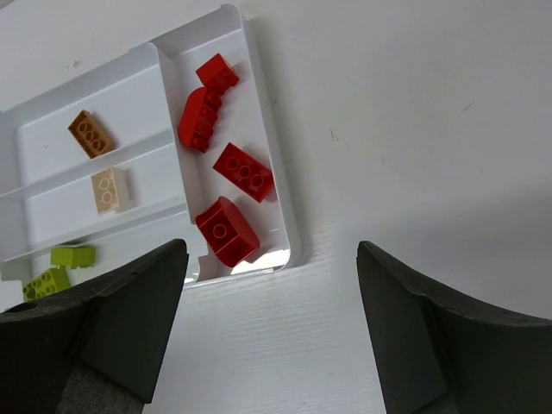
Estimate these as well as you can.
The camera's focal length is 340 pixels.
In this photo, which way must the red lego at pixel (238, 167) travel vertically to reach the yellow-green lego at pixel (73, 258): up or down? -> down
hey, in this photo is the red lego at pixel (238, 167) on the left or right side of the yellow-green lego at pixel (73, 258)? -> right
